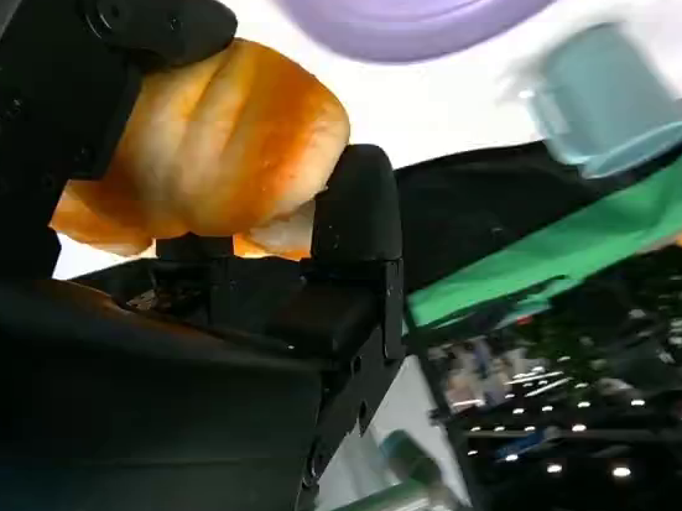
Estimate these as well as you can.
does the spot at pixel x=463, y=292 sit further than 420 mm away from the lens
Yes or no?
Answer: yes
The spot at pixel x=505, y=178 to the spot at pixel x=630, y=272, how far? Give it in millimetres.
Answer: Estimated: 3372 mm.
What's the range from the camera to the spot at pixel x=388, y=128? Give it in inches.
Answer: I'd estimate 15.6 in.
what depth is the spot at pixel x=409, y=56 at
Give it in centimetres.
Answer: About 26.4 cm from the camera.
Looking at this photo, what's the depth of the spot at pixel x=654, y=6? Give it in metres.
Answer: Maybe 0.362 m.
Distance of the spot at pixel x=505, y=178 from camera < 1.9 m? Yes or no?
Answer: yes
